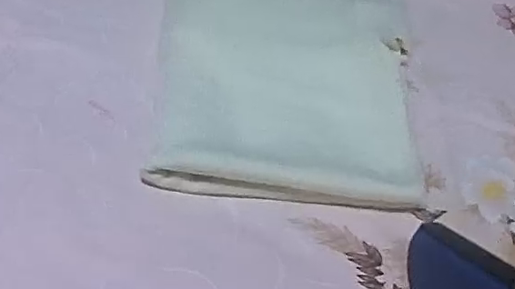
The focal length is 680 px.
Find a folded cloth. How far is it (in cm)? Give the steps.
Position in the image: (286, 78)
Endpoints: (158, 63), (405, 85)
Apparent span = √((405 - 158)² + (85 - 63)²) = 248 px
True span ≈ 17.4 cm
Distance = focal length × true span / apparent span = 680 × 17.4 / 248 = 47.7 cm
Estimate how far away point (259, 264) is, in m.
0.370
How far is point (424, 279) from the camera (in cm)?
13.4
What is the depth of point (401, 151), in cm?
42.5
